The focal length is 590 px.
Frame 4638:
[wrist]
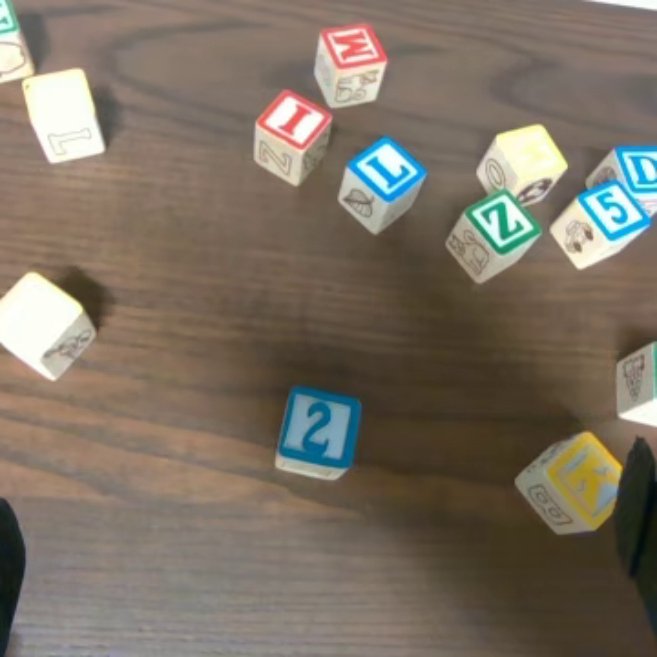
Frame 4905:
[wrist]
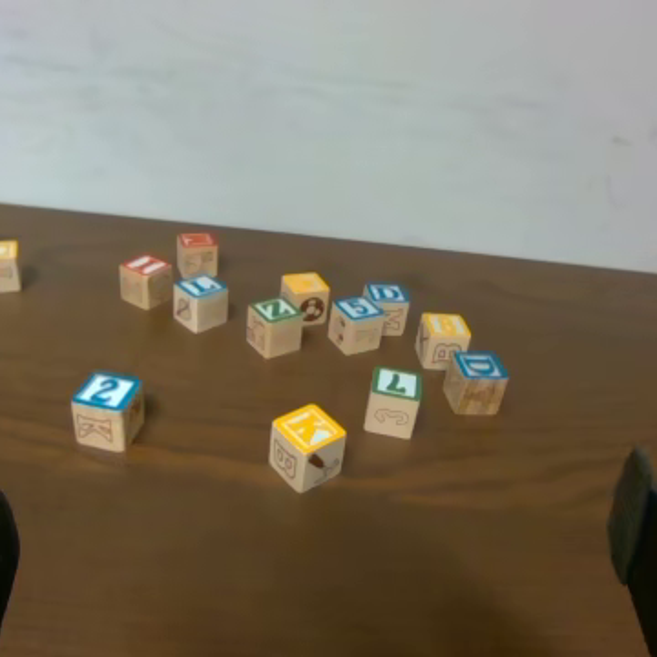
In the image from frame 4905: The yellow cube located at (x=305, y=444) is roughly 0.046 m across.
